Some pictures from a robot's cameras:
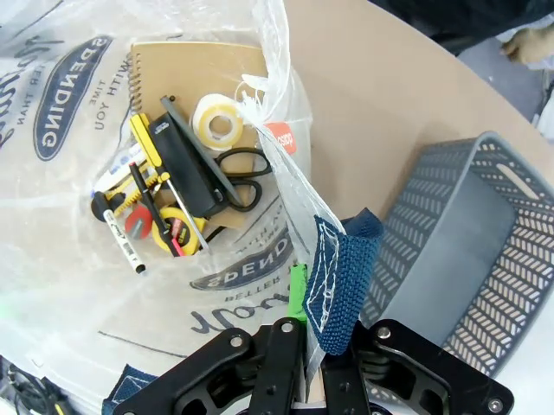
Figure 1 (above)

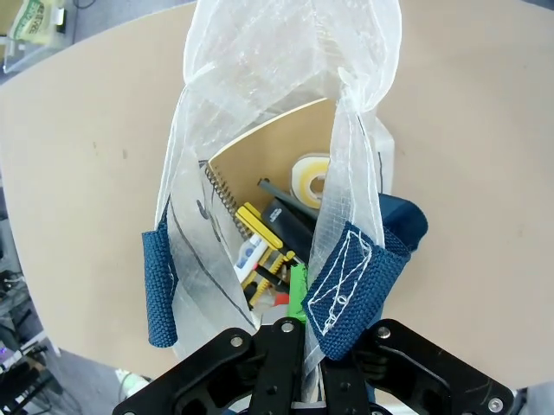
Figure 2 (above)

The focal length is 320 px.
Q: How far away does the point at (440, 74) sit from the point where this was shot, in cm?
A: 29.6 cm
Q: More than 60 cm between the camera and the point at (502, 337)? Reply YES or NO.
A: NO
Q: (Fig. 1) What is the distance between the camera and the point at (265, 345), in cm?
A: 9.6 cm
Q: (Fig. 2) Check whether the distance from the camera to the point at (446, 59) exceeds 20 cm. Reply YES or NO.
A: YES
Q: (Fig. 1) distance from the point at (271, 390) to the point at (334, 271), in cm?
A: 3.6 cm
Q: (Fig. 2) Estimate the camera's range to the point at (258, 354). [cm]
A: 9.9 cm
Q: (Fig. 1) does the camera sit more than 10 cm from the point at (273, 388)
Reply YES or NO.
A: NO
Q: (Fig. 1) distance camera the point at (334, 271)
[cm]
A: 8.1 cm
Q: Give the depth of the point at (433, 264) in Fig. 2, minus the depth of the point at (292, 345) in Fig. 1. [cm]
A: 25.1 cm
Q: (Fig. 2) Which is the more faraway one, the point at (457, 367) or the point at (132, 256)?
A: the point at (132, 256)
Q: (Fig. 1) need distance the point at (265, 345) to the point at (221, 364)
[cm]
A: 1.7 cm
